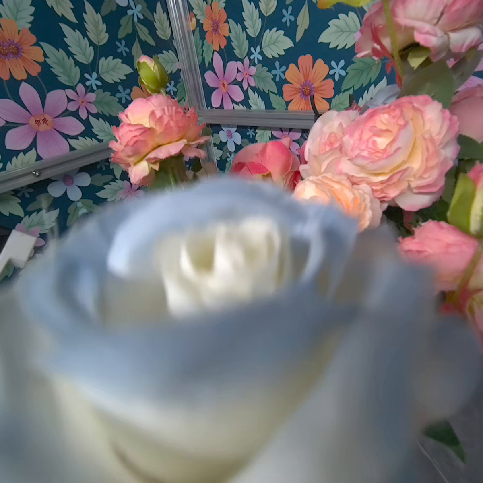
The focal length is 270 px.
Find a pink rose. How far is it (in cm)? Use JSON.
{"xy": [327, 188], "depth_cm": 19.1}
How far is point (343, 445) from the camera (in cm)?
6.5
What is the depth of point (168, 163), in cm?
21.0
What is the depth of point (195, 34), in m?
0.691
